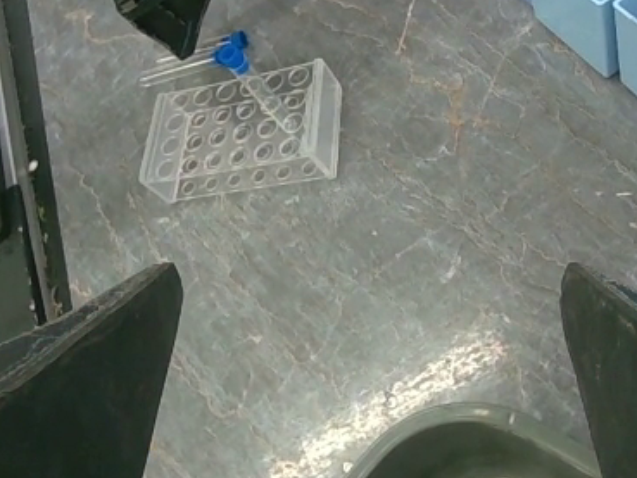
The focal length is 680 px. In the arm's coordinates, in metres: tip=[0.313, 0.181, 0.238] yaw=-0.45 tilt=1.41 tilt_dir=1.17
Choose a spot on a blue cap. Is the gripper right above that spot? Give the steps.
Blue cap: at (230, 54)
Where the gripper would land: (495, 425)
Offset right in the picture: about -0.187 m
Offset up in the picture: about 0.303 m
Picture right, in the arm's axes = (cos(yaw), sin(yaw)) = (cos(-0.45), sin(-0.45)) = (0.900, -0.435)
Picture up, in the arm's axes = (-sin(yaw), cos(yaw)) = (0.435, 0.900)
Move = offset right * picture right + offset up * picture up = -0.187 * (0.900, -0.435) + 0.303 * (0.435, 0.900) = (-0.036, 0.354) m
Target = tip + move = (0.313, 0.181) + (-0.036, 0.354) = (0.277, 0.535) m
Distance to move = sqrt((-0.036)^2 + 0.354^2) = 0.356 m
Lined up (within 0.02 m)? 0.356 >= 0.02, so no
